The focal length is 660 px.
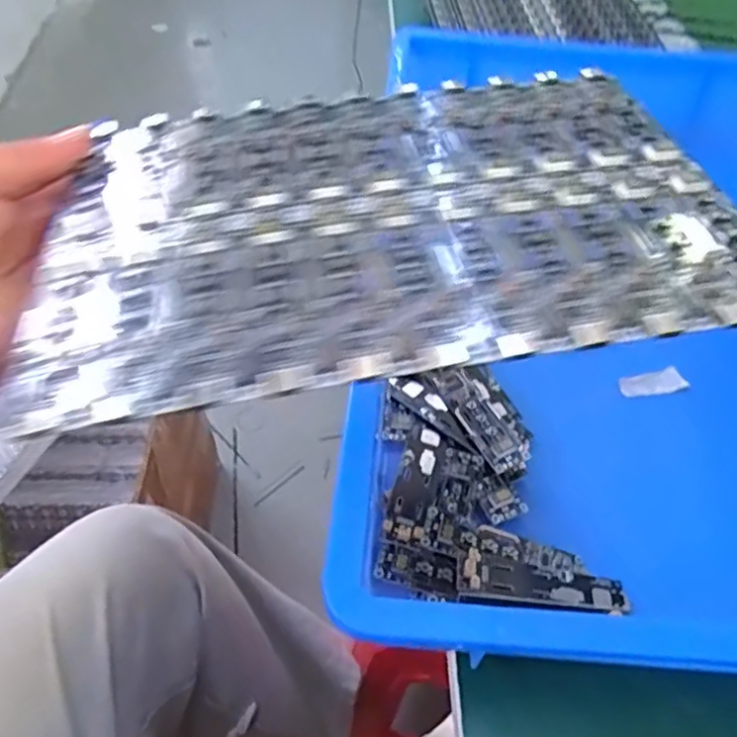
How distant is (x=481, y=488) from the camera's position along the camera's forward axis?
0.38 metres

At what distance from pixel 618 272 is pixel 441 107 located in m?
0.13

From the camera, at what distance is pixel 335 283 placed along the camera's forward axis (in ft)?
0.73

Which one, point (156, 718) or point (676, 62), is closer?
point (156, 718)

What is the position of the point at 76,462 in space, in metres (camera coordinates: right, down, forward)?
(-0.452, 0.147, 1.049)

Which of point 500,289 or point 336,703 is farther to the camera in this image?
point 336,703

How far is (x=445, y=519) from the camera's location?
0.36 m

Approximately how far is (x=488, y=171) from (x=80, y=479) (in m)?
0.95

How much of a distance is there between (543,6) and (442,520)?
65.2 cm

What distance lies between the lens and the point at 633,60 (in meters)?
0.62

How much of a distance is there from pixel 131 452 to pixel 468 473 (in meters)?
0.81

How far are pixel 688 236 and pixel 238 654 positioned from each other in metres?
0.60

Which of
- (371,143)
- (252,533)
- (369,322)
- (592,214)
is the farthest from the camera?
(252,533)

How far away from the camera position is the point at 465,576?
0.34m

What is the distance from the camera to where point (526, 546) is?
1.177ft

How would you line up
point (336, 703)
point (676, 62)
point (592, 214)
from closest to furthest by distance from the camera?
point (592, 214) < point (676, 62) < point (336, 703)

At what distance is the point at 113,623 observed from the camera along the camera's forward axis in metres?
0.53

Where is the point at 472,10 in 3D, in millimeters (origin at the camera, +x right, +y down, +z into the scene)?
(119, -406, 755)

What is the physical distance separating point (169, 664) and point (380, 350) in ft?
1.51

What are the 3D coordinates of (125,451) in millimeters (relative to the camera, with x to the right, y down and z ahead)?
(-384, 132, 1067)

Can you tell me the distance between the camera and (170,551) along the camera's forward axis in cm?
57.6

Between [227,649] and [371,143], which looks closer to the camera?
[371,143]

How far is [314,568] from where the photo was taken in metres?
1.15
